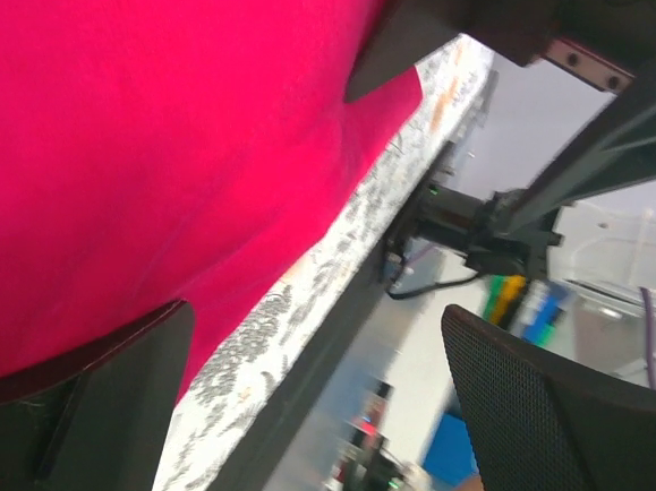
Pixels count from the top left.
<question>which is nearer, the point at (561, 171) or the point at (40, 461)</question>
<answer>point at (40, 461)</answer>
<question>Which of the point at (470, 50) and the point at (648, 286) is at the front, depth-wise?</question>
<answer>point at (648, 286)</answer>
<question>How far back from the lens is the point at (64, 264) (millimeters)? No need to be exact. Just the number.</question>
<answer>92</answer>
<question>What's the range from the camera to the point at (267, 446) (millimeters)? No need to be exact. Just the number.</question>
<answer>333</answer>
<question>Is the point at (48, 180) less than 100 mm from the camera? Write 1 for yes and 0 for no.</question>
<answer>1</answer>
